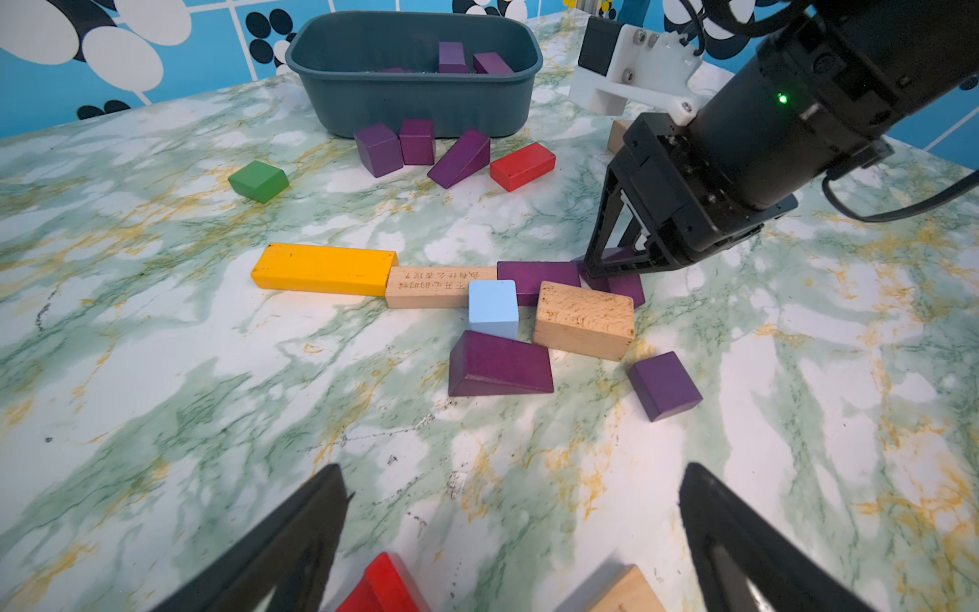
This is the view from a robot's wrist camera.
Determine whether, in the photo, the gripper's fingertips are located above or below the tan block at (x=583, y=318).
below
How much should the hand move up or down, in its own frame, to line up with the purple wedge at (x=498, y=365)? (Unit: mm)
40 millimeters down
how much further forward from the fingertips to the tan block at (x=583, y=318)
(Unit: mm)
117 millimeters
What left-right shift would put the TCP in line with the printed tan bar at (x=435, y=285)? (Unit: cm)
4.8 centimeters left
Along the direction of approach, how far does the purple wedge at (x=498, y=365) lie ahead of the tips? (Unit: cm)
9.6 centimeters
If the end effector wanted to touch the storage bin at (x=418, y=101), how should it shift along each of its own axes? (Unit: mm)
83 millimeters left, 88 millimeters up and 302 millimeters forward
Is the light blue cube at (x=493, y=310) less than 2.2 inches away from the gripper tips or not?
no
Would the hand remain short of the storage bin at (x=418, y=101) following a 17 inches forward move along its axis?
no
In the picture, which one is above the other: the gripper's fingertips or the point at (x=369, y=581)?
the gripper's fingertips
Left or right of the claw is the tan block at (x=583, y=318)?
right
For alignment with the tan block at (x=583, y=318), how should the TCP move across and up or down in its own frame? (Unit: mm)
47 millimeters right and 23 millimeters down
